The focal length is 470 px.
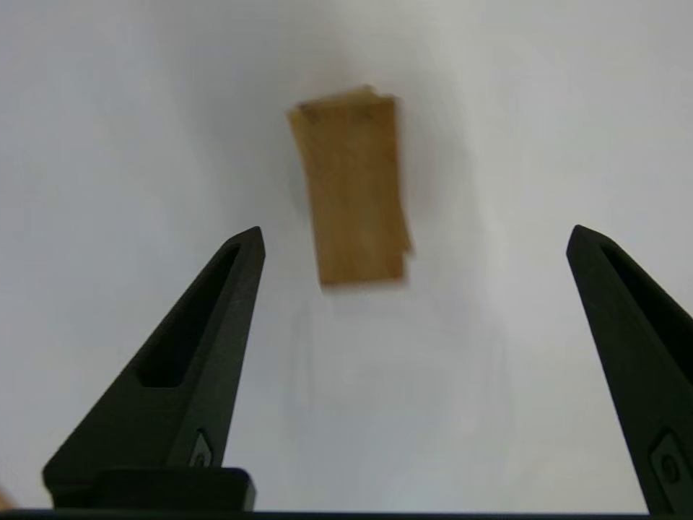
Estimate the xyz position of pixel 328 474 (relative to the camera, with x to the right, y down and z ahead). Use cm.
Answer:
(-1.0, 12.9, 27.9)

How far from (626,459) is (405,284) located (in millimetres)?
199

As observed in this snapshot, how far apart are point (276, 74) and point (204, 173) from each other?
0.054 metres

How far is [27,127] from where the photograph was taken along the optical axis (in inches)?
8.04

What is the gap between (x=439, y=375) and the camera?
0.259 meters

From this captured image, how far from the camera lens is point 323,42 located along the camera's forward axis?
19.8 centimetres

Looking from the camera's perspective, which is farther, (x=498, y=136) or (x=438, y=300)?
(x=438, y=300)

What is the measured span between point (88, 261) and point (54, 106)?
0.070 m

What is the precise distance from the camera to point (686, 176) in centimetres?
22.6

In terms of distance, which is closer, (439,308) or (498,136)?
(498,136)

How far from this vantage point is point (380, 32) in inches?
7.77

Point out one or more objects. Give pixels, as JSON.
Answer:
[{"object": "rectangular block", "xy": [352, 195]}]

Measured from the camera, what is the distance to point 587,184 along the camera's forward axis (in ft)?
0.739

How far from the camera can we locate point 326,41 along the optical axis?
7.79 inches

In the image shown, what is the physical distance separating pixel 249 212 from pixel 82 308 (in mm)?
96

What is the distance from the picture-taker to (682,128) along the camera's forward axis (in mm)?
218

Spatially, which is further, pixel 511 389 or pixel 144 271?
pixel 511 389

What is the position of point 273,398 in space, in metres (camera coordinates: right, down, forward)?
(-0.039, 0.076, 0.258)
